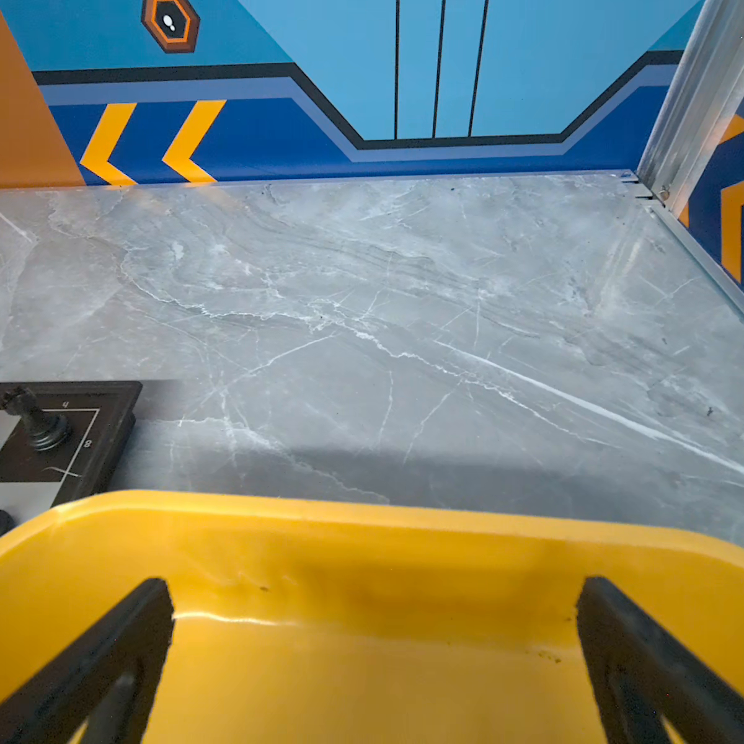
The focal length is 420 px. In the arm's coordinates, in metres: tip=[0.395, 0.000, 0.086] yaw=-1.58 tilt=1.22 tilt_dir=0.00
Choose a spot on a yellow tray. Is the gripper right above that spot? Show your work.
Yellow tray: pixel (367, 624)
Going straight down, the gripper lands at: (373, 664)
Gap right in the picture ≈ -0.002 m
Gap up in the picture ≈ 0.011 m
Picture right, in the arm's axes = (cos(yaw), sin(yaw)) = (cos(-1.58), sin(-1.58)) = (-0.009, -1.000)
Picture up, in the arm's axes = (-sin(yaw), cos(yaw)) = (1.000, -0.009)
Move = gap right × picture right + gap up × picture up = -0.002 × (-0.009, -1.000) + 0.011 × (1.000, -0.009) = (0.011, 0.002) m
Goal = tip + move = (0.395, 0.000) + (0.011, 0.002) = (0.406, 0.002) m
Distance to move = √(0.011² + 0.002²) = 0.011 m
Lined up (within 0.02 m)? 0.011 < 0.02, so yes
